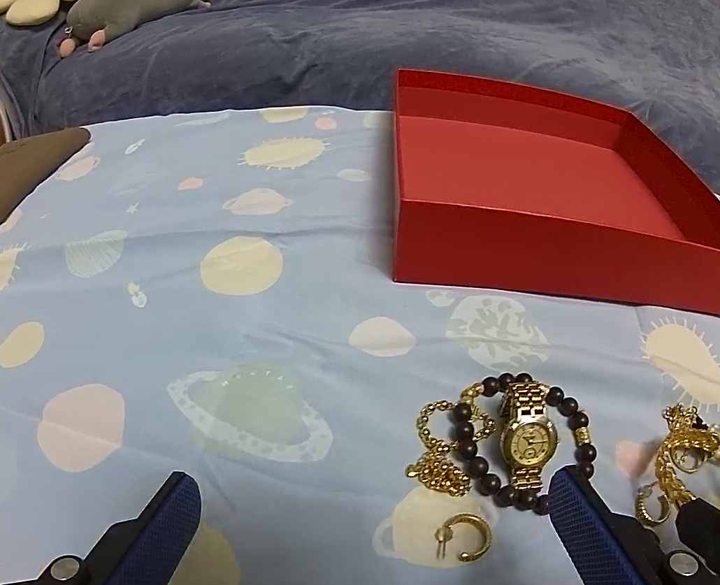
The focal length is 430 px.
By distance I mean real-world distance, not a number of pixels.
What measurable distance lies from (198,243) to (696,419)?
286 mm

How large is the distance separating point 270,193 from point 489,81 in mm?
231

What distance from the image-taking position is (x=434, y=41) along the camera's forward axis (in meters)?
0.71

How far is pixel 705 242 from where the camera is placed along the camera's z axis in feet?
0.81

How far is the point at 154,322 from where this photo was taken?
195 mm

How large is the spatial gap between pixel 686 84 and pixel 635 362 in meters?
1.06

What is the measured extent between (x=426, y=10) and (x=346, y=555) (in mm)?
1106

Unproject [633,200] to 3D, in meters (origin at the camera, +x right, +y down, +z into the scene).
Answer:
(0.227, -0.086, 0.307)

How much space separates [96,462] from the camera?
0.464 ft

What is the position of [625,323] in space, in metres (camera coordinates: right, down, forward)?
(0.146, 0.013, 0.207)

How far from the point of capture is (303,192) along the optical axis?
278 millimetres

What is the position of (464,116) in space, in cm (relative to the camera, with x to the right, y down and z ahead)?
(9.6, -16.9, 37.8)

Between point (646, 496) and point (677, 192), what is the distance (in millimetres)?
265

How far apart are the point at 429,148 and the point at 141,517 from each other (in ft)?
1.06

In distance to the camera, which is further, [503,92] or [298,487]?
[503,92]

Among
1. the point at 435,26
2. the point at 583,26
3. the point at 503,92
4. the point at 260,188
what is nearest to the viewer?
the point at 260,188

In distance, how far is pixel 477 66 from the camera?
27.68 inches

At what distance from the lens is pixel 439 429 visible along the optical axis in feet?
0.52

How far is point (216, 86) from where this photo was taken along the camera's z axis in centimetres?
76.2

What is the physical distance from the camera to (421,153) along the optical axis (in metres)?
0.33

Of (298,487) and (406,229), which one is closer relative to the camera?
(298,487)

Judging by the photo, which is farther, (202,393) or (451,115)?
(451,115)

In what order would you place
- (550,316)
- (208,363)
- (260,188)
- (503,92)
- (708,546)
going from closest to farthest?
1. (708,546)
2. (208,363)
3. (550,316)
4. (260,188)
5. (503,92)
